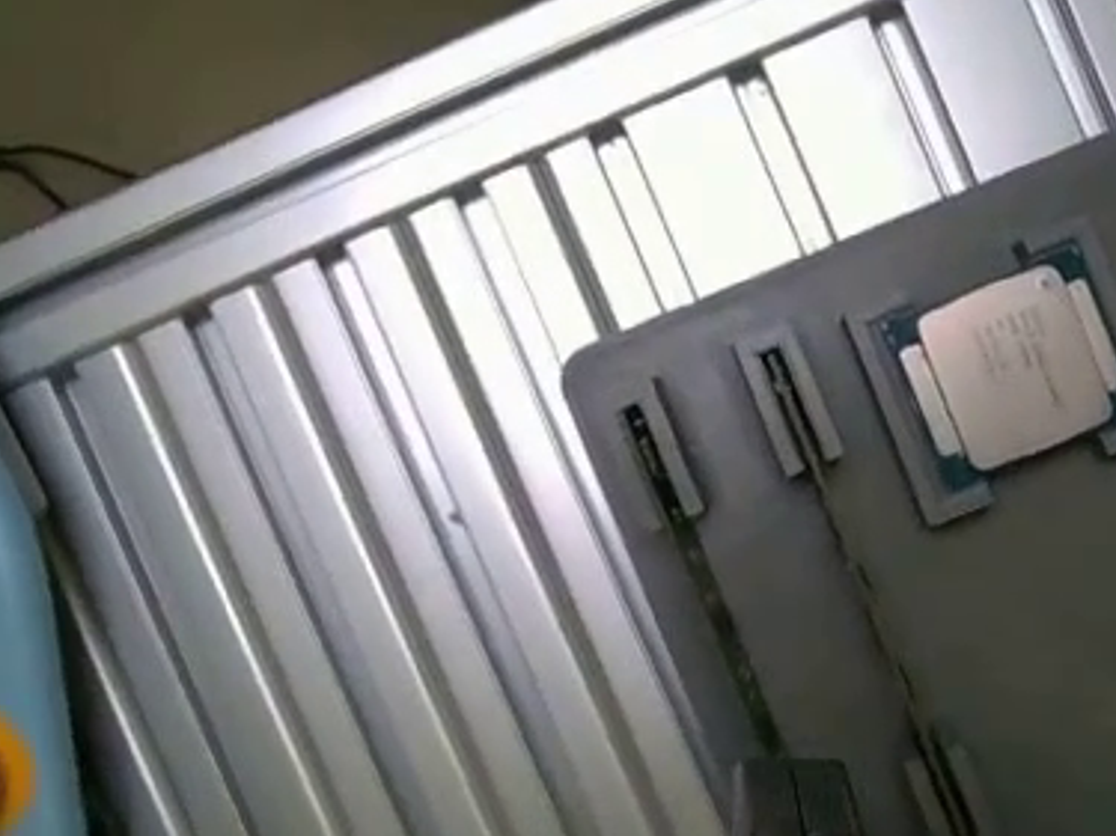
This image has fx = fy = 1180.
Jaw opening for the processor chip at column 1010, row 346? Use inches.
1.5 inches
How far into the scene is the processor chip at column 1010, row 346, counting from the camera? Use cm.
28.5 centimeters
